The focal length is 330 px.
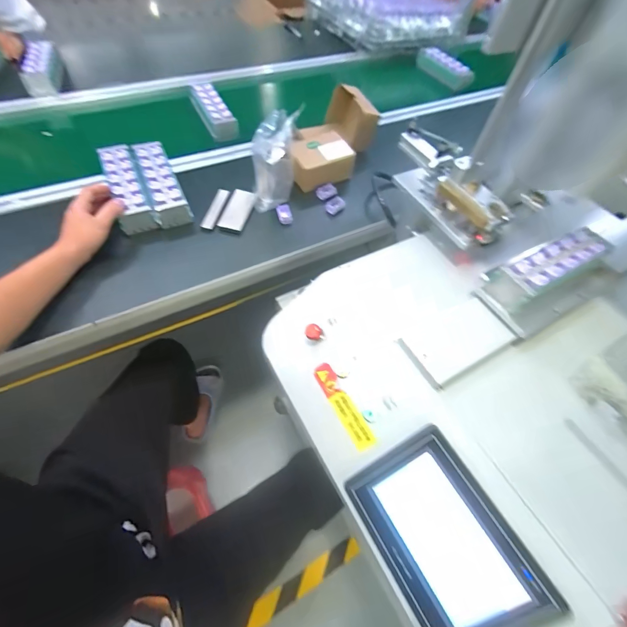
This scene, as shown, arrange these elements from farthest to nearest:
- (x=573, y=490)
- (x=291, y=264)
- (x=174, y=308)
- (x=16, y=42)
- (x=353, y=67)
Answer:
(x=353, y=67) > (x=16, y=42) > (x=291, y=264) > (x=174, y=308) > (x=573, y=490)

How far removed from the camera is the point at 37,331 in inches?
18.10

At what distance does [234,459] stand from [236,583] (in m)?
0.662

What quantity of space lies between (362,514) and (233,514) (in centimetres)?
26.3

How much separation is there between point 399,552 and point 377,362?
0.225 m

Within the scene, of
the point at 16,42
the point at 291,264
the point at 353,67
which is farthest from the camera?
the point at 353,67

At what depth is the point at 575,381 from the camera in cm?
43.8

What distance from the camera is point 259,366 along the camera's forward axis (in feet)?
3.970

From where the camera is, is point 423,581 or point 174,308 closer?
point 423,581

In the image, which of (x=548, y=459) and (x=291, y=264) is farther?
(x=291, y=264)

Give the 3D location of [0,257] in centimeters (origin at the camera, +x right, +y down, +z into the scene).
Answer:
(-55.6, -9.9, 58.8)

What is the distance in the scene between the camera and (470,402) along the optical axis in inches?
17.17

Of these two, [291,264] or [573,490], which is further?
[291,264]

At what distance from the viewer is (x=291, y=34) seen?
3.778 ft

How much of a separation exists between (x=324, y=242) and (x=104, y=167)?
1.372 feet

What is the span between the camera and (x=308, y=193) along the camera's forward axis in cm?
68.0

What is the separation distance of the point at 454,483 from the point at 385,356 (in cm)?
17.0

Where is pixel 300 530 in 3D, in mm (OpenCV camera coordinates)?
(-22, 371, 565)

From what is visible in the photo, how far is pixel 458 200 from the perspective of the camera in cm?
49.4

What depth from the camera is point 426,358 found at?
1.398 ft

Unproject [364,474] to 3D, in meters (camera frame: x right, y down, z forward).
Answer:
(0.065, 0.205, 0.421)

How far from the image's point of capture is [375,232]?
0.678 metres

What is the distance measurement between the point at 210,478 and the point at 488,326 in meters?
1.022
